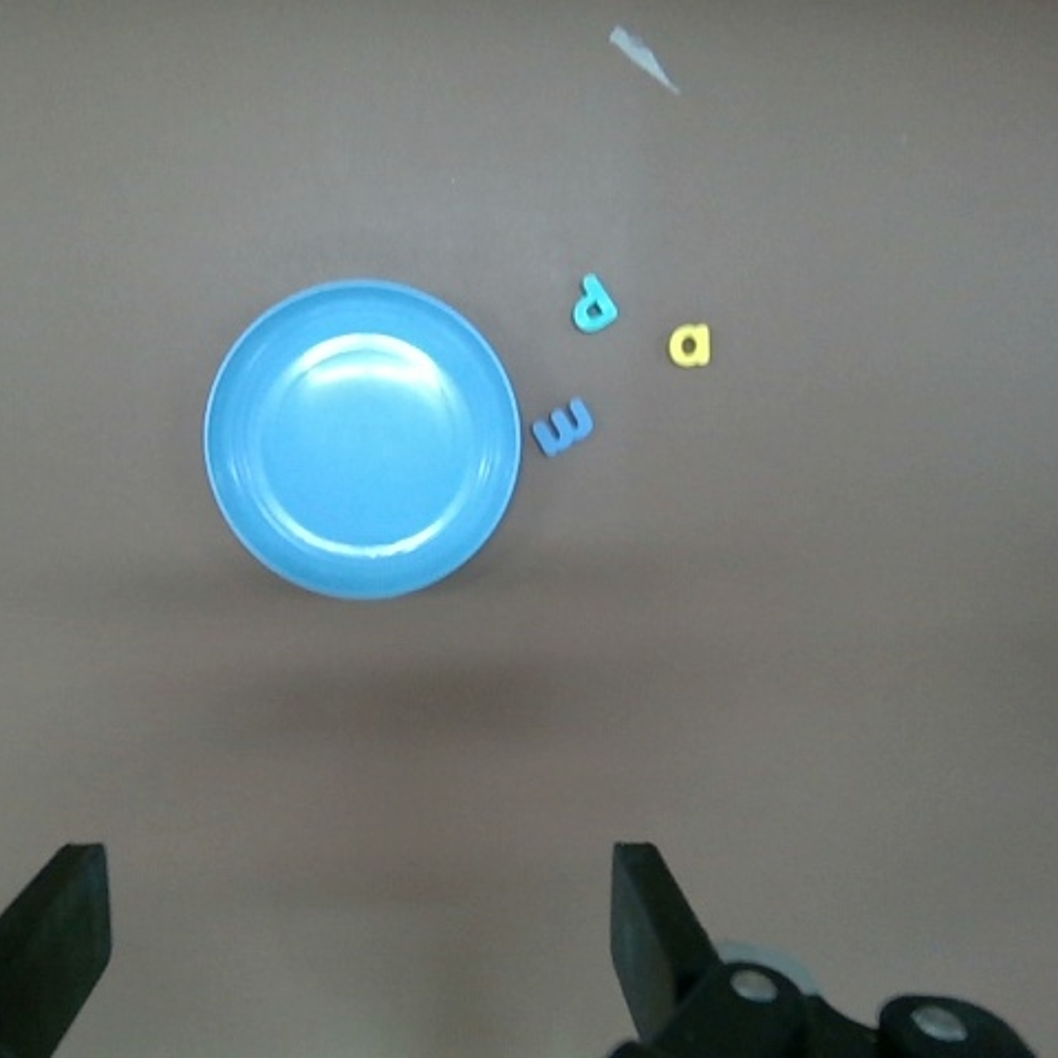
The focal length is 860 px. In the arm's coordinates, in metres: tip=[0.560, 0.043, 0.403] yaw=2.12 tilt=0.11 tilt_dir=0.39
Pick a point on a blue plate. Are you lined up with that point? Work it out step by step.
Blue plate: at (362, 435)
Going straight down, the gripper lands at: (411, 511)
Gap right in the picture ≈ -0.031 m
Gap up in the picture ≈ 0.051 m
Picture right, in the arm's axes = (cos(yaw), sin(yaw)) = (cos(2.12), sin(2.12)) = (-0.522, 0.853)
Picture up, in the arm's axes = (-sin(yaw), cos(yaw)) = (-0.853, -0.522)
Move = gap right * picture right + gap up * picture up = -0.031 * (-0.522, 0.853) + 0.051 * (-0.853, -0.522) = (-0.027, -0.053) m
Goal = tip + move = (0.560, 0.043) + (-0.027, -0.053) = (0.533, -0.010) m
Length of the move = sqrt((-0.027)^2 + (-0.053)^2) = 0.059 m
Lined up (within 0.02 m)? 0.059 >= 0.02, so no
